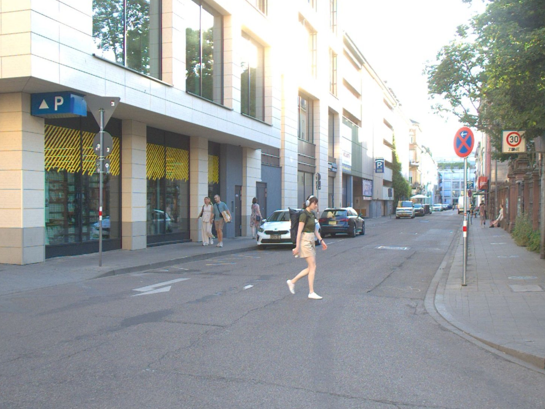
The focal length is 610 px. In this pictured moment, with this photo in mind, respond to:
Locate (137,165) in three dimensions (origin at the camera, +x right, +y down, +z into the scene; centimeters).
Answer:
(-415, -115, 1853)

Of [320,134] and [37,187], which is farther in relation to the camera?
[320,134]

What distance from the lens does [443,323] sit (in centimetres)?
887

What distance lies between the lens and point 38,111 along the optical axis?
14.0 meters

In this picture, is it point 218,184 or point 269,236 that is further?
point 218,184

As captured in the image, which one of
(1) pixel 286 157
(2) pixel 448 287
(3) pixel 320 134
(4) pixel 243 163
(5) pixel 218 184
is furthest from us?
(3) pixel 320 134

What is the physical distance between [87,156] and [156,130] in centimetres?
384

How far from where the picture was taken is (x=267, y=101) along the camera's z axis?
89.5 feet

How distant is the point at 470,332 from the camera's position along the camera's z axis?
8.25 metres

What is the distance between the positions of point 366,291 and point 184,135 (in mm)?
11661

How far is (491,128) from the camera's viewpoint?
41.4m

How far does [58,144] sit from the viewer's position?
1553 centimetres

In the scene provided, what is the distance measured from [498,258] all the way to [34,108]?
13.2m

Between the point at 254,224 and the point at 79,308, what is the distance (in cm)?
1731

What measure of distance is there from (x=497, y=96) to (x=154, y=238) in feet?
41.9

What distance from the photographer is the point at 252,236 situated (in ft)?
91.9

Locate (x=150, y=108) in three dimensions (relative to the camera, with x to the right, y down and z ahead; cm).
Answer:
(-333, -250, 1656)

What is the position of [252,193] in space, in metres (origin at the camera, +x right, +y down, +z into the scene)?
(-0.94, -0.49, 28.01)

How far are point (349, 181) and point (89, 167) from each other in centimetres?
3939

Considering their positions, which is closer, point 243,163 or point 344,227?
point 243,163

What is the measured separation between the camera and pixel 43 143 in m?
14.4

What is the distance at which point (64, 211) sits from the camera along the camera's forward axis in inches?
1383

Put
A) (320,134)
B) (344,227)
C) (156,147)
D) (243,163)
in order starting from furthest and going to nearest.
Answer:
(320,134), (344,227), (243,163), (156,147)
